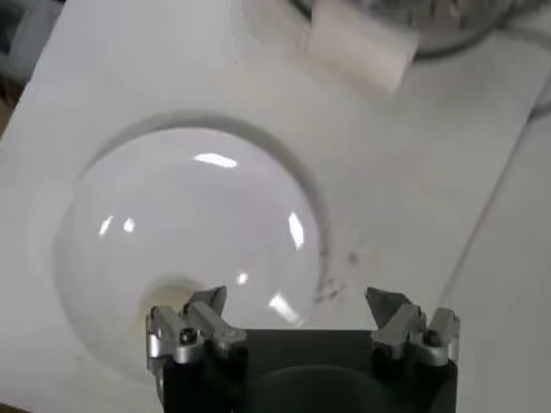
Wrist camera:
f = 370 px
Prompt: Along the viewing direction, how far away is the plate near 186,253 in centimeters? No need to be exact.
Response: About 46 centimeters

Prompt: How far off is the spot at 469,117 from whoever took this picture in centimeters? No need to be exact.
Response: About 50 centimeters

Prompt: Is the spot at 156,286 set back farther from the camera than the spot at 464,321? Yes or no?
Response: No

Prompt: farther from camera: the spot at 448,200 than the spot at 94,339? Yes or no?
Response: Yes

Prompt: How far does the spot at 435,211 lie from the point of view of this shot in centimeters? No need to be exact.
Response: About 50 centimeters

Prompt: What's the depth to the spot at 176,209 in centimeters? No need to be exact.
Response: About 45 centimeters

